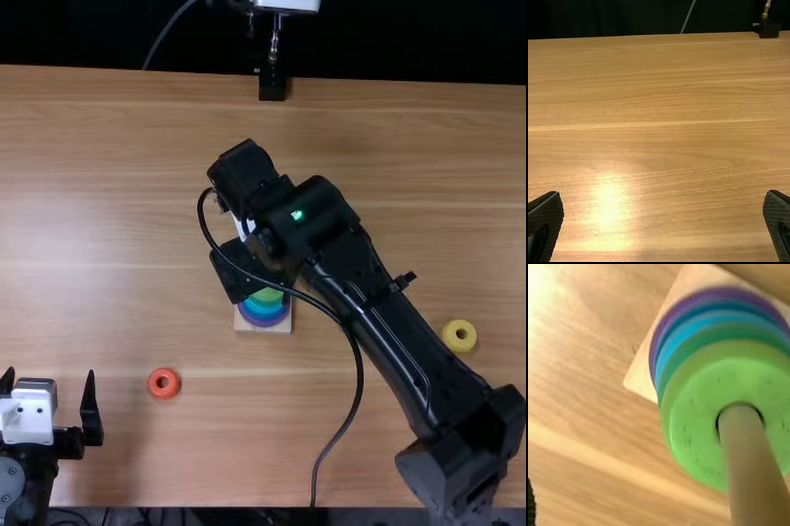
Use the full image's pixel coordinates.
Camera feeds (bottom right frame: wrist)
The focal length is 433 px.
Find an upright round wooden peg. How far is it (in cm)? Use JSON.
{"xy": [768, 516], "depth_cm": 9.1}
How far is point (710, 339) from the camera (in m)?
0.16
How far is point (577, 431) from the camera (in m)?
0.27
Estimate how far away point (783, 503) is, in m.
0.10
